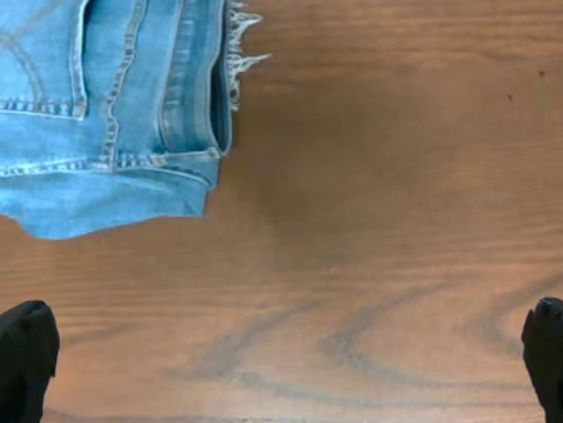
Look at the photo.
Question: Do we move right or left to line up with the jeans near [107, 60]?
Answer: From what I can see, left.

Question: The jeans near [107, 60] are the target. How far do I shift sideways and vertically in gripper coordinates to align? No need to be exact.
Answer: You'd move 0.15 metres to the left and 0.04 metres down.

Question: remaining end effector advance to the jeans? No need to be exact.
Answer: Roughly 0.31 metres ahead of the tips.

